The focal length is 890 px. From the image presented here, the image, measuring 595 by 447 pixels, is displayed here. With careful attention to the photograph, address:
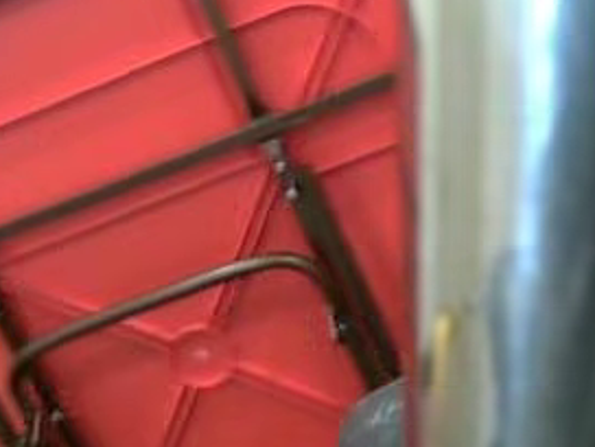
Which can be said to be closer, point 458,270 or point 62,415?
point 458,270

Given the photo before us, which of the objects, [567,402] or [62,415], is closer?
[567,402]

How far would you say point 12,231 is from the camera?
0.94 metres

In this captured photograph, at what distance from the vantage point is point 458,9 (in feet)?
0.20

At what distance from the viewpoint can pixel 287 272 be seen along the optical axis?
2.990ft

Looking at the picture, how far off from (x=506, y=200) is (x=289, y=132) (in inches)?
31.96

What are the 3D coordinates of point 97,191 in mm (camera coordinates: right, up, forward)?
(-195, 33, 911)

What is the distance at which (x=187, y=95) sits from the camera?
87.1cm

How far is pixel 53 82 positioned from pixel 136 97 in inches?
3.21

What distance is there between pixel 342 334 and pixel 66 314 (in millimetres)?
293

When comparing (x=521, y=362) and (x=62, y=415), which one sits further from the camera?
(x=62, y=415)

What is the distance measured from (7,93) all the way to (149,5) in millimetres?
167

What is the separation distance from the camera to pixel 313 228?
0.87m

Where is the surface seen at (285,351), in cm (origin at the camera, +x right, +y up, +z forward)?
(-1.1, -13.2, 93.9)

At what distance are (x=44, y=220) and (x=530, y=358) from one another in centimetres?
90.9

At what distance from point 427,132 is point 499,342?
1.6 centimetres

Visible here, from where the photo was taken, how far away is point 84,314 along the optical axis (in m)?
0.96

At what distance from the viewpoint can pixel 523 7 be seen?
5.7 cm

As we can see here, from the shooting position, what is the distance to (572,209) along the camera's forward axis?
5.9cm

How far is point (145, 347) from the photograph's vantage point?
3.152ft

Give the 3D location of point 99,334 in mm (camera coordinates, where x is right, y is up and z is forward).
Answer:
(-203, -114, 962)
